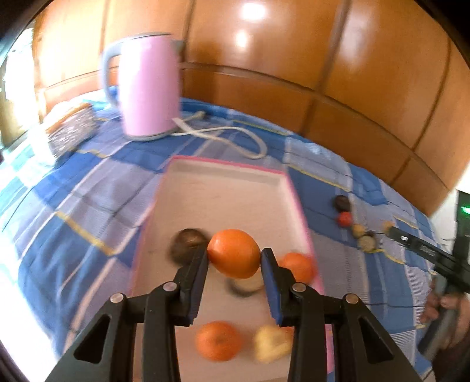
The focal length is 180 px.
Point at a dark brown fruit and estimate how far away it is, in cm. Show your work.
Position in the image: (188, 244)
Edges: (170, 260), (202, 231)
Span in the image = sqrt((202 - 170)^2 + (260 - 231)^2) = 43 px
Physical span: about 4.6 cm
Distance from the camera = focal length * physical span / span in the image = 180 * 4.6 / 43 = 19.3 cm
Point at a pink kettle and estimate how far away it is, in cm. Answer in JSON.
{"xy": [148, 85], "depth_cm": 26.9}
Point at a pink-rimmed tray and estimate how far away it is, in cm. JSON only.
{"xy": [297, 203], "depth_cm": 25.1}
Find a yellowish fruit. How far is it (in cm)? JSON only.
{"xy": [272, 342], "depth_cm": 10.8}
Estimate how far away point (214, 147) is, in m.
0.365
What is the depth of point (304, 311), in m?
0.061
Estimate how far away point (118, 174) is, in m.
0.268
